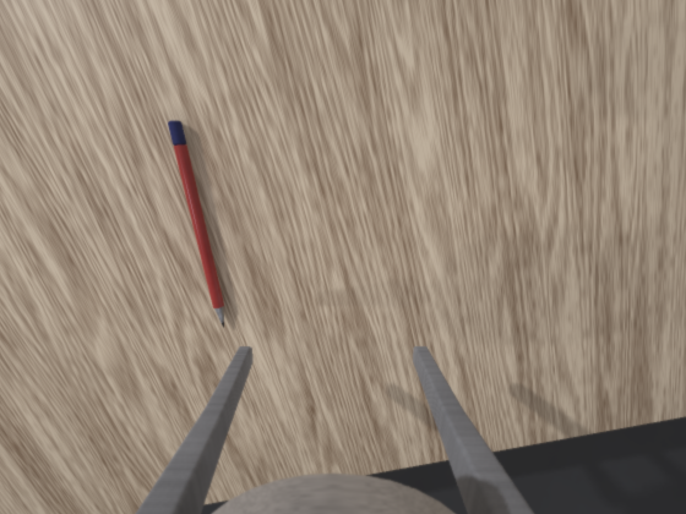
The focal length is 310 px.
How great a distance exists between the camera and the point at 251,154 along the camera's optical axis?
189mm

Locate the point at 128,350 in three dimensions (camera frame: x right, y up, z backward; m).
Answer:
(-0.165, -0.071, -0.227)

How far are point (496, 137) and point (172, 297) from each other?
0.785ft

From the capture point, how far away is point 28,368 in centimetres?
22.9

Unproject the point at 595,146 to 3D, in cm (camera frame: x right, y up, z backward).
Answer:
(15.2, 6.7, -19.5)

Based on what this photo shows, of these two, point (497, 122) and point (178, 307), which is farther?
point (178, 307)

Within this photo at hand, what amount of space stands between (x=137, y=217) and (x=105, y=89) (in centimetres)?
7.6

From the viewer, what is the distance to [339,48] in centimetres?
17.5

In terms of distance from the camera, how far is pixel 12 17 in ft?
0.54

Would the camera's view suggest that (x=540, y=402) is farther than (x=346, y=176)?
Yes

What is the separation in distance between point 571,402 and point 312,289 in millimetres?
220

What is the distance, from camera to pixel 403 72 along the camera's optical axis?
179 mm

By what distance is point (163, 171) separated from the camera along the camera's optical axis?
0.625 feet

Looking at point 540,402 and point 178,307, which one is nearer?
point 178,307

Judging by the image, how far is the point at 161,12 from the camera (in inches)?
6.53

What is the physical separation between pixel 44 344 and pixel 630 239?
1.387 ft

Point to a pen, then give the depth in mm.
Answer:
(196, 216), 192 mm

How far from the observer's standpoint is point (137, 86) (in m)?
0.18
